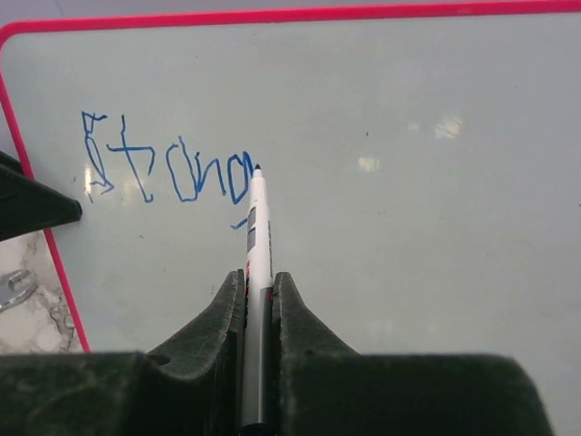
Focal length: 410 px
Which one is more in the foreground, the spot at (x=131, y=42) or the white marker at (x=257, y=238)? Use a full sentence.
Comparing the spot at (x=131, y=42) with the white marker at (x=257, y=238), the nearer to the camera is the white marker at (x=257, y=238).
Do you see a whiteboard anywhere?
yes
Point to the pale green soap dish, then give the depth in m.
I don't see a pale green soap dish.
